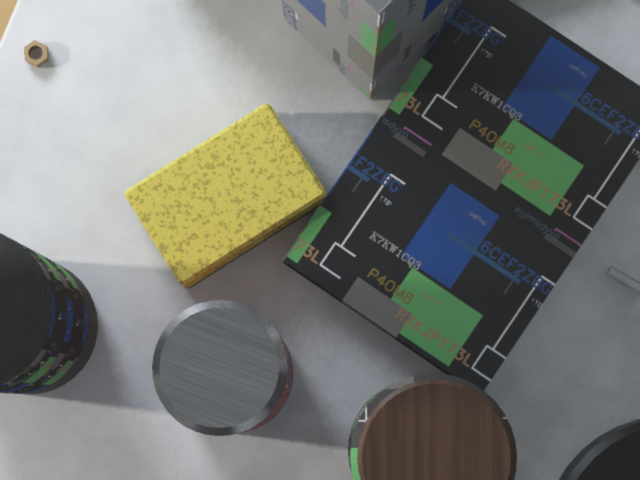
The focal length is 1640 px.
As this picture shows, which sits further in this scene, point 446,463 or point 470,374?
point 470,374

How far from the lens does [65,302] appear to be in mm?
810

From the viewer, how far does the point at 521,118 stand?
907 millimetres

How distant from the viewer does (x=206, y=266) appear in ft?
2.925

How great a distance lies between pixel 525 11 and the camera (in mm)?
913

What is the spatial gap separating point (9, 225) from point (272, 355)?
211mm

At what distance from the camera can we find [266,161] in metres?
0.897

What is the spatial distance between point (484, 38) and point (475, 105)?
0.038m

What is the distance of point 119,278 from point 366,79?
7.03 inches

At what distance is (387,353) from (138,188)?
166mm

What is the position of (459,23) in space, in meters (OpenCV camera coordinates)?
(0.078, -0.120, 0.913)

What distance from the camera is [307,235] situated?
901mm

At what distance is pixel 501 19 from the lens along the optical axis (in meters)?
0.913

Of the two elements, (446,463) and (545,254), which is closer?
(446,463)

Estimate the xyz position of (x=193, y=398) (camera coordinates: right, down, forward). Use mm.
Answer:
(-61, 77, 793)

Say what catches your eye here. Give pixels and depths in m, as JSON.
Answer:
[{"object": "sponge", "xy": [226, 196], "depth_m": 0.895}]

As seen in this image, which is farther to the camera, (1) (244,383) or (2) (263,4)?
(2) (263,4)

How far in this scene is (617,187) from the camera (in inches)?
35.52
